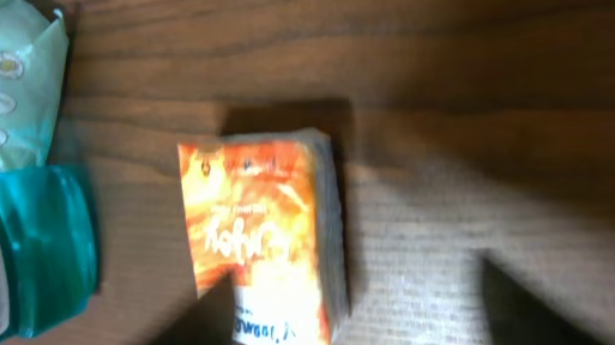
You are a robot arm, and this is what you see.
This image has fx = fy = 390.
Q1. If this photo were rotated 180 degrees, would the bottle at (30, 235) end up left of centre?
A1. No

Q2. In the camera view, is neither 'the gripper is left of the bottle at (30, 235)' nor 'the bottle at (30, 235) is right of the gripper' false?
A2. No

